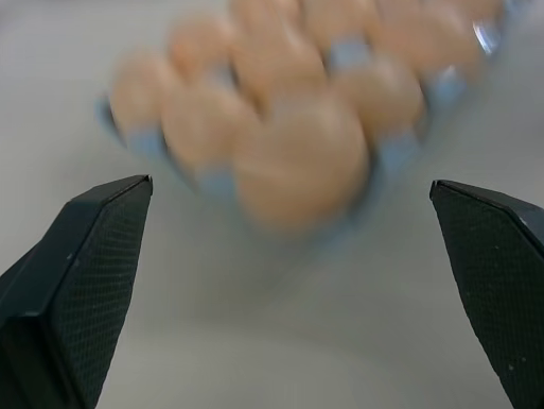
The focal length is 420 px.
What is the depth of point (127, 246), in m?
0.085
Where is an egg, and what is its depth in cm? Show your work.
Position in the image: (205, 118)
Edges: (178, 163), (229, 87)
Apparent span = sqrt((229 - 178)^2 + (163 - 87)^2) = 92 px
Physical span ≈ 3.8 cm
Distance from the camera = focal length * physical span / apparent span = 420 * 3.8 / 92 = 17.3 cm
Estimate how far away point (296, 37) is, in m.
0.190
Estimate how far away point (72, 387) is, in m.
0.062
